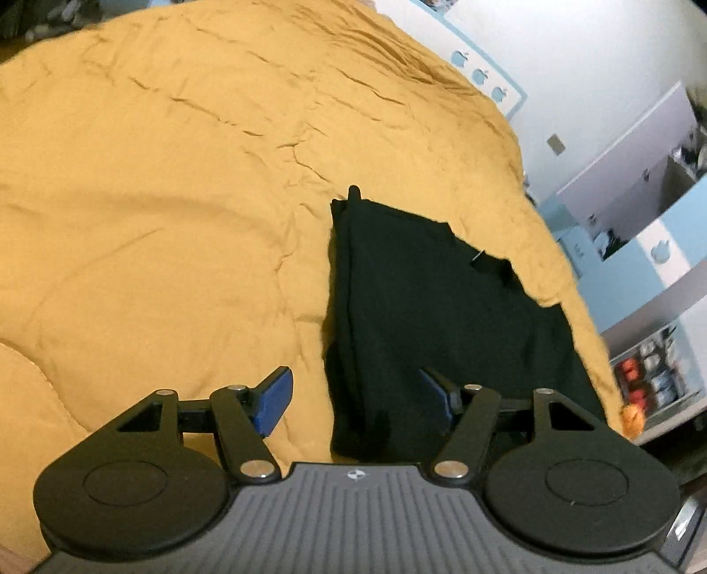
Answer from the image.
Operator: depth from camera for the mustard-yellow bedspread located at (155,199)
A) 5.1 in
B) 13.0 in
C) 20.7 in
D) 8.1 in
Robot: D)
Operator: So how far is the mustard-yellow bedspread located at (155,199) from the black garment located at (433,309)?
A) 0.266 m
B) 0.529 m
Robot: A)
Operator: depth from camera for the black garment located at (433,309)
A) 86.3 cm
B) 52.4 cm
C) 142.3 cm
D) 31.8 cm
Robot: D)
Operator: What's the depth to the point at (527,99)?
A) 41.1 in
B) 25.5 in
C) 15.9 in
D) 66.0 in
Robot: D)
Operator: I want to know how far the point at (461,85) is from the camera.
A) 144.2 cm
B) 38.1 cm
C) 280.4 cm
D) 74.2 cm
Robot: A)
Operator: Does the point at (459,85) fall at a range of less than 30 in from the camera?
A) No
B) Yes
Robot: A)
